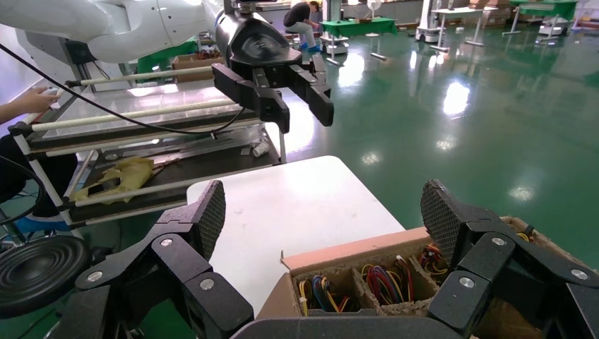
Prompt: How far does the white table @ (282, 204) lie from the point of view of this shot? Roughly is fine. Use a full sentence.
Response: The white table @ (282, 204) sits 3 feet from the camera.

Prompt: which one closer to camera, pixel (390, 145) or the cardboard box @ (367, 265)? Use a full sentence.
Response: Of pixel (390, 145) and the cardboard box @ (367, 265), the shallower in depth is the cardboard box @ (367, 265).

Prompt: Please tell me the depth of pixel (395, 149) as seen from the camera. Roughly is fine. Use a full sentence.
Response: The estimated depth of pixel (395, 149) from the camera is 9 feet.

